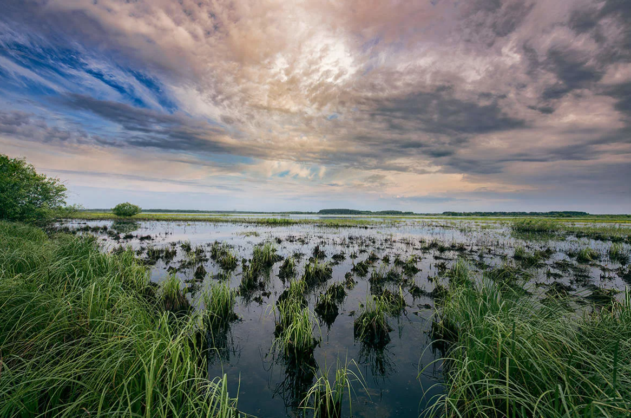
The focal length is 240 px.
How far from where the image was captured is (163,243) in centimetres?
2544

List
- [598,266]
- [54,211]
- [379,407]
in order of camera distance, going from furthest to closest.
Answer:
1. [54,211]
2. [598,266]
3. [379,407]

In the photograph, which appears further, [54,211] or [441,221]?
[441,221]

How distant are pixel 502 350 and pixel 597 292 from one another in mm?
12016

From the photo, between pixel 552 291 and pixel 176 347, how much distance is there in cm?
1590

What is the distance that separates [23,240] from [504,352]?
17.4m

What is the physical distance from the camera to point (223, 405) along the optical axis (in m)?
3.41

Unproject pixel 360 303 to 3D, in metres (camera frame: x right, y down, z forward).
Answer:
(1.61, 3.41, 8.73)

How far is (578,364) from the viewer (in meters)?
4.29

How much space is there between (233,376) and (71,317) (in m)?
3.74

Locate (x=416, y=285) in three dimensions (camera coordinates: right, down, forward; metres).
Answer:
(5.43, 4.12, 12.99)

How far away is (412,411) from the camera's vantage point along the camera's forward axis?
525 cm

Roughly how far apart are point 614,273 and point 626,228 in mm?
45339

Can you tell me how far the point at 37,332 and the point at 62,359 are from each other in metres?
0.91

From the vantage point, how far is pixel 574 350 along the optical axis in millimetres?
4191

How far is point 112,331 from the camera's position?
188 inches

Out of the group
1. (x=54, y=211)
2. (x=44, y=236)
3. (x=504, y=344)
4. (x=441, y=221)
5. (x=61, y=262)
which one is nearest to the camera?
(x=504, y=344)

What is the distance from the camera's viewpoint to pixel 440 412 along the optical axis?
5.30 m

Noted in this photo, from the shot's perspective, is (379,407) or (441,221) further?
(441,221)

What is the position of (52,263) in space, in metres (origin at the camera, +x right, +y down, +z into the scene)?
(-7.97, 1.65, 7.32)

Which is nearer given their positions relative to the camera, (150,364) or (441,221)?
(150,364)

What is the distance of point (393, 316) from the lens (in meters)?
9.59

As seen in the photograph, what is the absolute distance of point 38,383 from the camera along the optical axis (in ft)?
10.8
